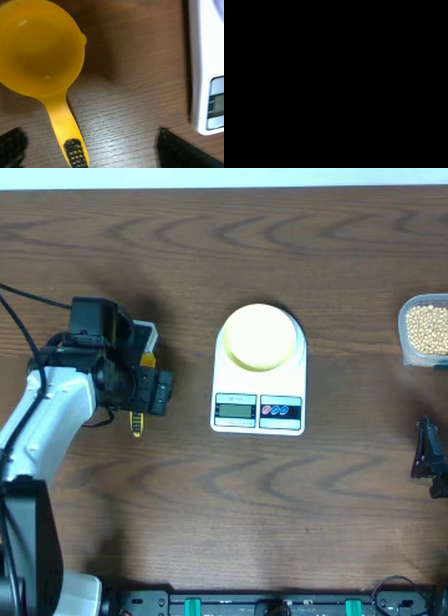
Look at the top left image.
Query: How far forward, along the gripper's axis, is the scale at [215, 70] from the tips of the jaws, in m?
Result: about 0.054 metres
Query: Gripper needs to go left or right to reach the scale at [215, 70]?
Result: right
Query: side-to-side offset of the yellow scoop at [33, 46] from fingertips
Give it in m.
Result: 0.047 metres to the left
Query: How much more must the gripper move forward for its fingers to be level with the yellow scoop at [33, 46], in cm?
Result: about 5.3 centimetres
